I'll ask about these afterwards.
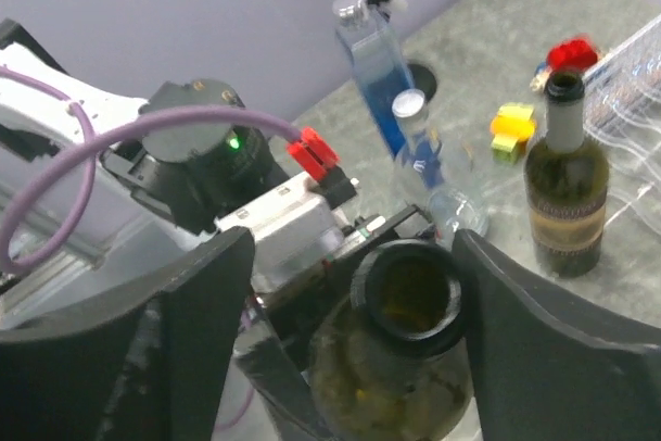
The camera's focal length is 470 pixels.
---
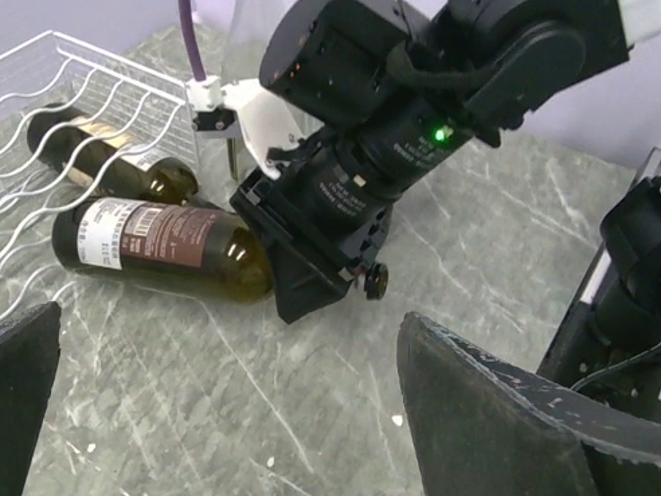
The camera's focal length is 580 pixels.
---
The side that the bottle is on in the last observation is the left.
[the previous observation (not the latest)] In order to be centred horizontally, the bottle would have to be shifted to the left.
